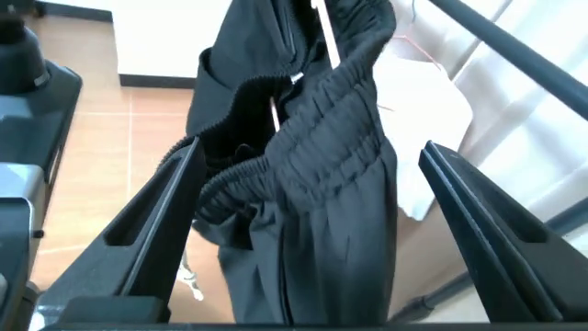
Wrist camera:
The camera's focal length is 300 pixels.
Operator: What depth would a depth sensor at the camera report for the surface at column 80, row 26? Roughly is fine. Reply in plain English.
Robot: Roughly 2006 millimeters from the viewpoint.
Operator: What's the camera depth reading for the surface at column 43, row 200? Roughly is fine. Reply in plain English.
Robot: 371 millimeters from the camera.
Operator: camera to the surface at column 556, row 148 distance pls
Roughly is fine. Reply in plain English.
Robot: Approximately 535 millimeters.
